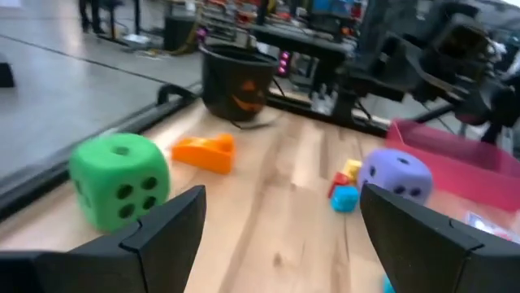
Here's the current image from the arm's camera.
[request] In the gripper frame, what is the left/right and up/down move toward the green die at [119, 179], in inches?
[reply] 5.7 inches left; 2.2 inches down
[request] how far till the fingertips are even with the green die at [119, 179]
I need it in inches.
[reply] 5.0 inches
